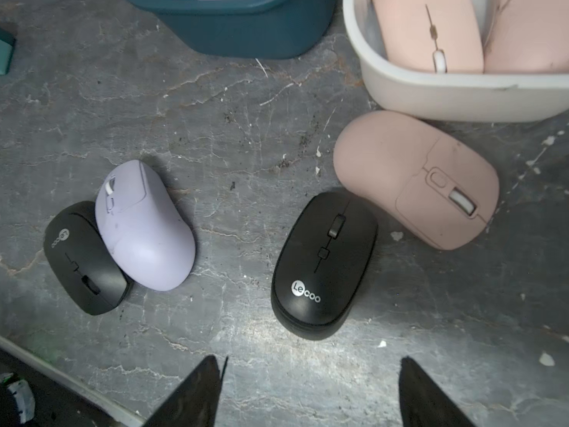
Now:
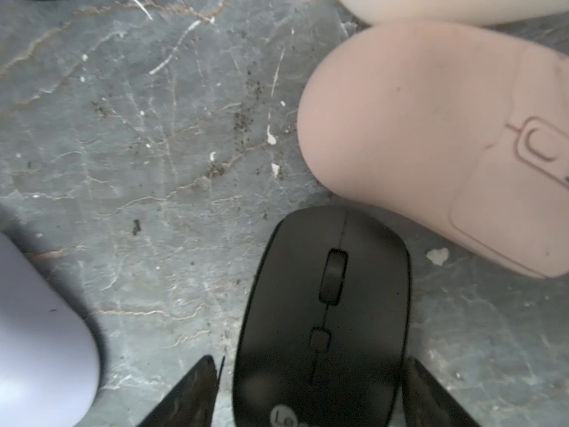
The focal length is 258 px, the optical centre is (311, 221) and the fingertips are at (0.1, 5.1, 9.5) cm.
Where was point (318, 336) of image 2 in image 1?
[323, 251]
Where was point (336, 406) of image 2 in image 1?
[325, 286]
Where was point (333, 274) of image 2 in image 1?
[336, 225]
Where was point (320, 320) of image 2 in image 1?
[325, 244]
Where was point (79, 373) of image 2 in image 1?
[183, 260]
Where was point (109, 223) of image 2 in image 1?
[217, 180]
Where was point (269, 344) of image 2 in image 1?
[298, 251]
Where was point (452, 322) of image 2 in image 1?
[397, 274]
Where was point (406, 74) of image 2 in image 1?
[387, 137]
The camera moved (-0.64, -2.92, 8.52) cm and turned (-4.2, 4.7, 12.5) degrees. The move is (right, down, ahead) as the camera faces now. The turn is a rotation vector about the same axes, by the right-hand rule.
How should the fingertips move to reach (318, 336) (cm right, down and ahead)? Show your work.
Match in image 1: (323, 251)
Lens distortion: small
Corrected for the turn = (323, 251) rotated by (4.2, -4.7, -12.5) degrees = (306, 231)
Parallax in y = 231 − 336 = -105 px
Pixels from centre = 231 − 221 = 10 px
Depth = (focal length × move down − pixels from centre × move ahead) ÷ parallax = (258 × (-2.92) − 10 × 8.52) ÷ (-105) = (-753.36 − 85.2) ÷ (-105) = -838.56 ÷ (-105) = 8.0 cm
Right of the camera ≈ 0.2 cm
Down from the camera ≈ 3.3 cm
Offset = (right, down, depth) − fingertips = (0.2, 3.3, 8.0) − (0.1, 5.1, 9.5) = (0.1, -1.8, -1.5) cm
Between the fingers? no
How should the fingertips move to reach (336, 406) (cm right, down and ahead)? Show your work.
Match in image 1: (325, 286)
Lens distortion: small
Corrected for the turn = (325, 286) rotated by (4.2, -4.7, -12.5) degrees = (315, 264)
Parallax in y = 264 − 406 = -142 px
Pixels from centre = 264 − 221 = 43 px
Depth = (focal length × move down − pixels from centre × move ahead) ÷ parallax = (258 × (-2.92) − 43 × 8.52) ÷ (-142) = (-753.36 − 366.36) ÷ (-142) = -1119.72 ÷ (-142) = 7.9 cm
Right of the camera ≈ 0.8 cm
Down from the camera ≈ 5.3 cm
Offset = (right, down, depth) − fingertips = (0.8, 5.3, 7.9) − (0.1, 5.1, 9.5) = (0.7, 0.2, -1.6) cm
Between the fingers? yes
